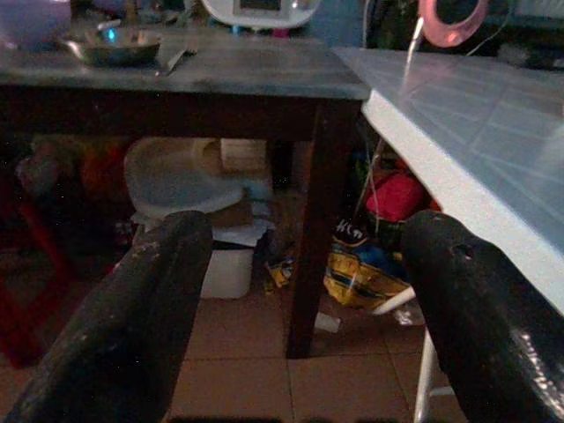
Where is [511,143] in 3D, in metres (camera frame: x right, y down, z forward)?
(0.219, -0.065, 0.345)

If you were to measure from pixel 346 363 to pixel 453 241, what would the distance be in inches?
35.71

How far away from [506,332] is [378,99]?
0.457m

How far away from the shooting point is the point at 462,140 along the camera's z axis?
13.52 inches

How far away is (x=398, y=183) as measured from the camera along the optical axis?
3.319 feet

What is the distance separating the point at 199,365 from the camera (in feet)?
2.760

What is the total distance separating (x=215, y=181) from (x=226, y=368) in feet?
1.603

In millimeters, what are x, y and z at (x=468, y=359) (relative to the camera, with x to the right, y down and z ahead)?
(35, 28, 67)

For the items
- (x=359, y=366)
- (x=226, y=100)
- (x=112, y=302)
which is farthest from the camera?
(x=359, y=366)

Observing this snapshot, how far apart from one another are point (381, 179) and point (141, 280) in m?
1.037

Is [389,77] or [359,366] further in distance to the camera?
[359,366]

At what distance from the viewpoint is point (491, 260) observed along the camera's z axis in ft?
0.227

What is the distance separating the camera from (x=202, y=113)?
1.669 ft

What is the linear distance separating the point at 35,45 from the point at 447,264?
2.192 ft

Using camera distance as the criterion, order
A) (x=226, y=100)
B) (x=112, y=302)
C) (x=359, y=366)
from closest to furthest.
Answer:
(x=112, y=302), (x=226, y=100), (x=359, y=366)

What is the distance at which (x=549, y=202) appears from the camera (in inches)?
9.70

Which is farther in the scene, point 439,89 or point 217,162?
point 217,162

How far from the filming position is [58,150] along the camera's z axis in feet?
3.264

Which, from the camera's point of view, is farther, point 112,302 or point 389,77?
point 389,77

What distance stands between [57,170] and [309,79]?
2.751 feet

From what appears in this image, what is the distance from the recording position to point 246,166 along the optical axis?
1096 mm

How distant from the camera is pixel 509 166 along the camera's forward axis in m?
0.296

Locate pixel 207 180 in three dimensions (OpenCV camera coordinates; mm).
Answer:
(-216, -86, 1005)
